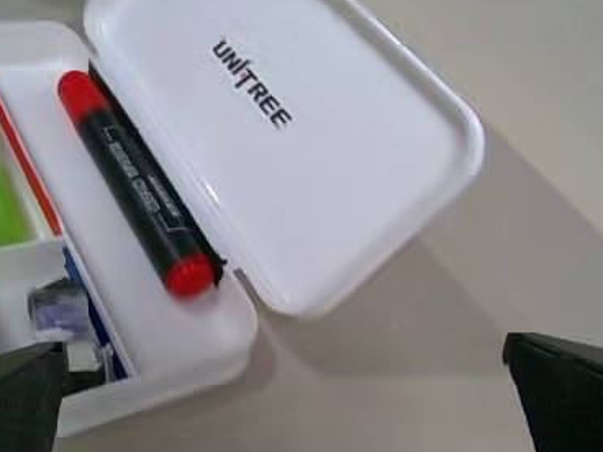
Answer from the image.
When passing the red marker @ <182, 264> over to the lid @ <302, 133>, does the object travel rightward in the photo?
Yes

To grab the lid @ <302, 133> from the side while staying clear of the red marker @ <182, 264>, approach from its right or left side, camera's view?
Right

